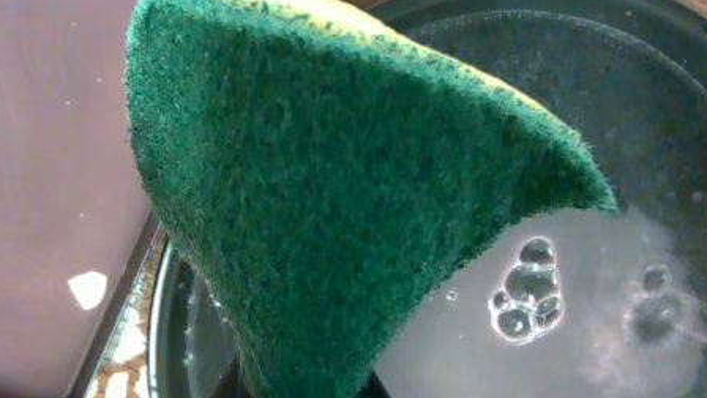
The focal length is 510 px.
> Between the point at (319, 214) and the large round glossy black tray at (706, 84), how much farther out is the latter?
21.3cm.
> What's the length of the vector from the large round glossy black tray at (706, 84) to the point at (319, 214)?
28.7cm.
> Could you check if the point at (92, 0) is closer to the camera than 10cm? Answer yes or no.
No.
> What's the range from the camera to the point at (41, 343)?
22.5cm.
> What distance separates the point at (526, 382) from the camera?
28.9cm.
